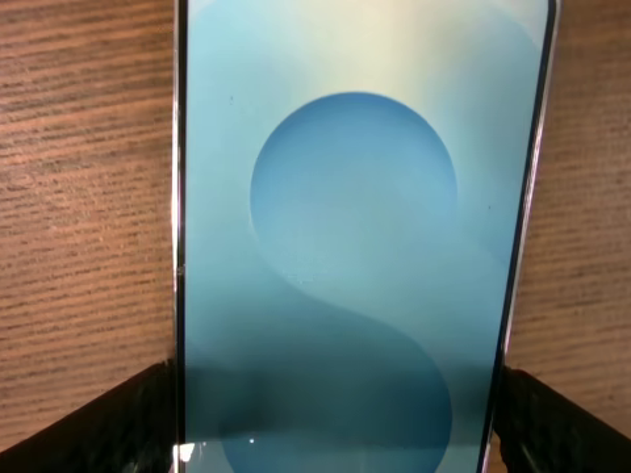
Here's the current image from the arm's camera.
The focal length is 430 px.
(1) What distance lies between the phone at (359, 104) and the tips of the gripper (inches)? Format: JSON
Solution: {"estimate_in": 2.4}
